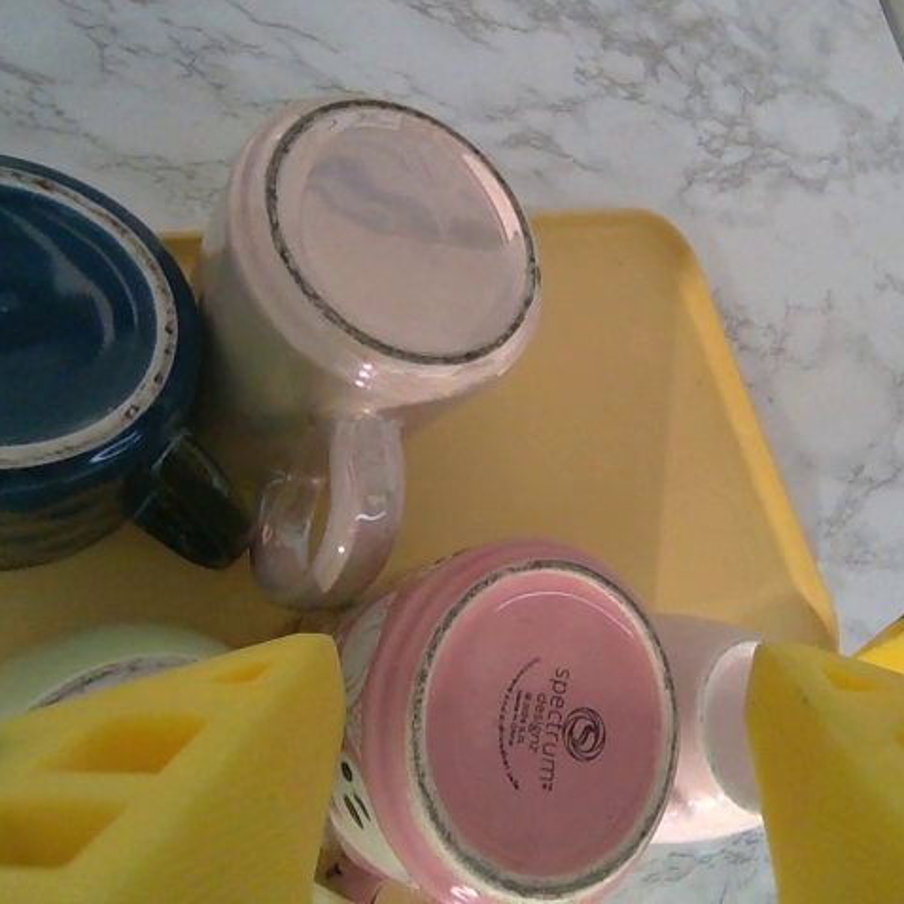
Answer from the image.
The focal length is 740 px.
Query: To drag a cursor across this photo from the dark blue mug near [42, 337] to the pink ghost-pattern mug near [526, 723], which way would you move the mouse, left or right?
Result: Right.
Query: If you flipped this picture across its horizontal axis, on which side of the dark blue mug near [42, 337] would the pale pink mug near [394, 244] be: left or right?
Result: Right.
Query: Moving your eyes upward from the bottom of the picture, which do you hit first: the pink ghost-pattern mug near [526, 723] or the pale pink mug near [394, 244]?
Result: The pink ghost-pattern mug.
